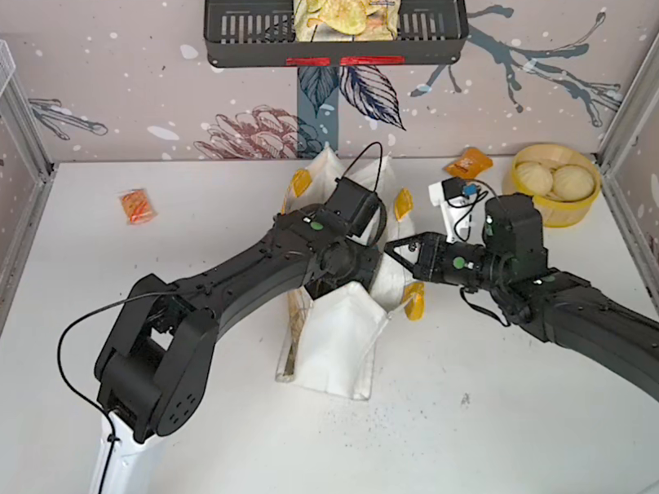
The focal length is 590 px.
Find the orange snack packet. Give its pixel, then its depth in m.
(137, 207), 1.137 m
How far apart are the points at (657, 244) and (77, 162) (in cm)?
117.2
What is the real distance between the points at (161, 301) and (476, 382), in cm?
57.4
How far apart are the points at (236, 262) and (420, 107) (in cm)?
71.5
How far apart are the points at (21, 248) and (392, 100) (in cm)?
79.3
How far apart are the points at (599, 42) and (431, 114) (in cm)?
32.9
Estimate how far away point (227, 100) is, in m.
1.180
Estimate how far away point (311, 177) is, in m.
0.911
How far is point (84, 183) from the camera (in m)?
1.240
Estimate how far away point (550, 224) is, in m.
1.105
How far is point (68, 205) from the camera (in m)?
1.176
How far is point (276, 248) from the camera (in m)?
0.652
